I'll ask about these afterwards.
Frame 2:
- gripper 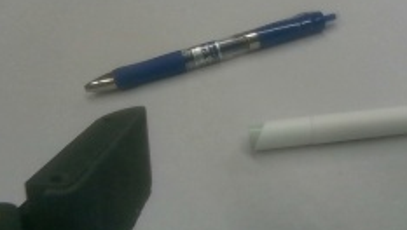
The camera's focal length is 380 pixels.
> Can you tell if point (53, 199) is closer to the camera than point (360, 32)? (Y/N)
Y
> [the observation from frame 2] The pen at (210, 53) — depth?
212 mm, roughly.
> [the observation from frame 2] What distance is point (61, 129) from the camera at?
Approximately 205 mm.
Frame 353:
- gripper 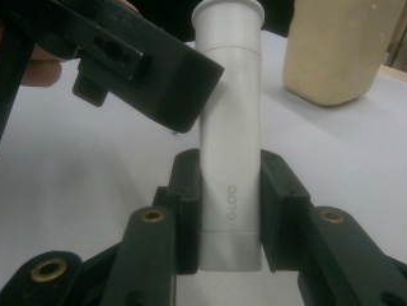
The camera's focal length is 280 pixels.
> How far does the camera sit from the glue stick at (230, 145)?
It's 87 mm away.
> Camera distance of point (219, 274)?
157 mm, roughly.
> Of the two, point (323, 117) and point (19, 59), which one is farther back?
Point (323, 117).
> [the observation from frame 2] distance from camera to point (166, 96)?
The depth is 208 mm.
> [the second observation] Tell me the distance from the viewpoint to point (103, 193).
I'd say 205 mm.
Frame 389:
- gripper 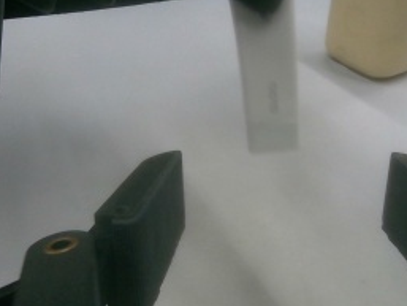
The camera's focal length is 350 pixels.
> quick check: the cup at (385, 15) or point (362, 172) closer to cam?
Point (362, 172) is nearer the lens.
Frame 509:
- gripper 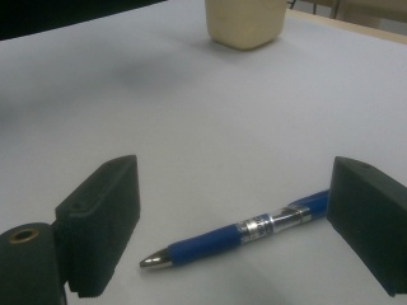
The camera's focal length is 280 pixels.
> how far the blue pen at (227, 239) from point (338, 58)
roughly 277 mm
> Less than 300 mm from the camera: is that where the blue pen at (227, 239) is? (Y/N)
Y
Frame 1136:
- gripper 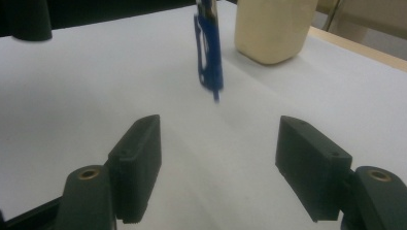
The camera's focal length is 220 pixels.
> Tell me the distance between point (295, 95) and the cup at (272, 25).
Estimated: 91 mm.
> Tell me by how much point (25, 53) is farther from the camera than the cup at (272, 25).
It's 52 mm deeper.
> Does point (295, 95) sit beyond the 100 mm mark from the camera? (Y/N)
Y
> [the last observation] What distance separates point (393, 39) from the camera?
It's roughly 1641 mm from the lens.
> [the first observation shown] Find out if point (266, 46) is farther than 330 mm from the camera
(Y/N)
N
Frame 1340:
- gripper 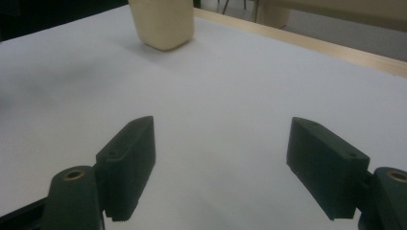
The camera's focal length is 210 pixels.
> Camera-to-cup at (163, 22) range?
It's 319 mm away.
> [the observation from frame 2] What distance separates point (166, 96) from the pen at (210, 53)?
The distance is about 34 mm.
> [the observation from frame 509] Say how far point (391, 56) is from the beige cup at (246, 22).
Around 177 mm.
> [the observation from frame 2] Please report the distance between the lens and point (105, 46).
It's about 246 mm away.
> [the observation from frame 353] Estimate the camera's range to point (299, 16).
290 mm, roughly.
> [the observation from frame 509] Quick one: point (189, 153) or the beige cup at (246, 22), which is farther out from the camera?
The beige cup at (246, 22) is the farther one.
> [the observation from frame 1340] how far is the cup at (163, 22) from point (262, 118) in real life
It comes to 211 mm.
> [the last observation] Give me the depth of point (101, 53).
365 mm.
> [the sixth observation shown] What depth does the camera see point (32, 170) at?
Depth: 195 mm.
